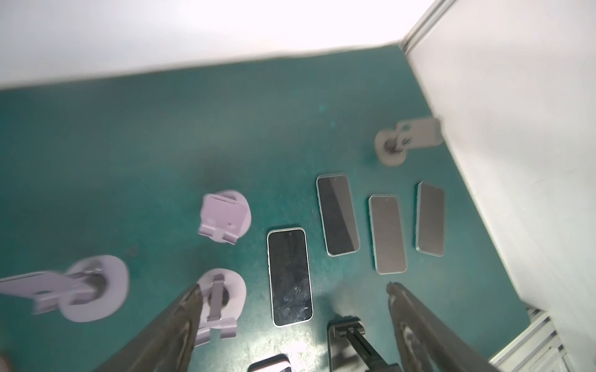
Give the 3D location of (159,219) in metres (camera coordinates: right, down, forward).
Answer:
(-0.227, 0.063, 0.350)

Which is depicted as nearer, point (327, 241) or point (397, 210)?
point (327, 241)

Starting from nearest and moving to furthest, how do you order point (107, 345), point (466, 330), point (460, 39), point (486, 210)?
point (107, 345)
point (466, 330)
point (460, 39)
point (486, 210)

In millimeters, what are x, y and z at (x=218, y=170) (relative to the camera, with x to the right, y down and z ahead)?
(-142, -15, 391)

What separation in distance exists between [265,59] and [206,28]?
0.458ft

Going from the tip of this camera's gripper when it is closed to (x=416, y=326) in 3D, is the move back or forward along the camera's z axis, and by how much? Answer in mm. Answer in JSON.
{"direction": "back", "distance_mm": 19}

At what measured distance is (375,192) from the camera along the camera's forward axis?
458 millimetres

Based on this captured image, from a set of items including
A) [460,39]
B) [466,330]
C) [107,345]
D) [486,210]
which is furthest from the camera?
[486,210]

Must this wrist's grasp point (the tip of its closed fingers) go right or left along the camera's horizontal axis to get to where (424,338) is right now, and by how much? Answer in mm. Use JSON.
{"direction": "right", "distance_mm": 45}

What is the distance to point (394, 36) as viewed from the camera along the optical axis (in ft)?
1.849

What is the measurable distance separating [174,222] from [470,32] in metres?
0.732

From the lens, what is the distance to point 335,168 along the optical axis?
1.472 ft

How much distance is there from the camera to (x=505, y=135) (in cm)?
46.9

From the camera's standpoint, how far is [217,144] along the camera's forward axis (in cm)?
40.2

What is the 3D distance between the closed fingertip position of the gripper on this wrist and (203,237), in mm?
310

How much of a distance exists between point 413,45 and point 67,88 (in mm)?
793

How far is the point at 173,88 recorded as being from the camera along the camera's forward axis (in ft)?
1.337

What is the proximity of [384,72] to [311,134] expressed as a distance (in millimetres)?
277

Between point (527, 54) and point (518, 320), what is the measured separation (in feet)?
1.732

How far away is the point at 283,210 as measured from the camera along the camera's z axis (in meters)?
0.403

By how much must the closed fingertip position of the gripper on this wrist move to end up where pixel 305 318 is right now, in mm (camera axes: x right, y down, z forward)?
(19, 179, 272)

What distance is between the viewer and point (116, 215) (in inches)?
13.27

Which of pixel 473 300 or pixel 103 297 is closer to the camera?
pixel 103 297

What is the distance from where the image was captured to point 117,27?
319 mm

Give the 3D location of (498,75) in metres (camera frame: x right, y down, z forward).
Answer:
(0.445, -0.212, 0.454)

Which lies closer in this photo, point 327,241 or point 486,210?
point 327,241

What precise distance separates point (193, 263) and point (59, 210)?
0.214 meters
